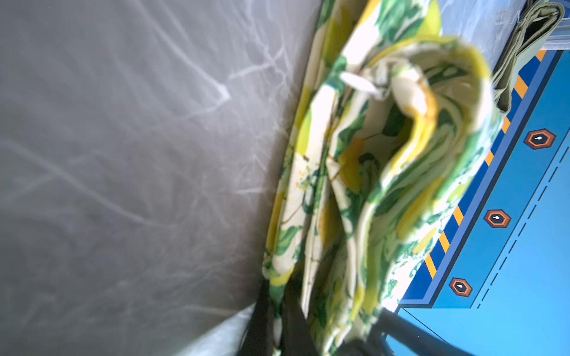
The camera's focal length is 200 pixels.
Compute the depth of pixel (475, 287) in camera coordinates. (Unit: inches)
The depth is 21.1 inches.
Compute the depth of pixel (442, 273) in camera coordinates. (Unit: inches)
The depth is 22.8 inches.
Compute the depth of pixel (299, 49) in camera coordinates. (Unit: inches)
The depth is 2.4 inches.
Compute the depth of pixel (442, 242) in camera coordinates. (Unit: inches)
The depth is 23.0 inches.
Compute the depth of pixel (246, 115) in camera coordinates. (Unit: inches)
The depth is 2.3 inches.
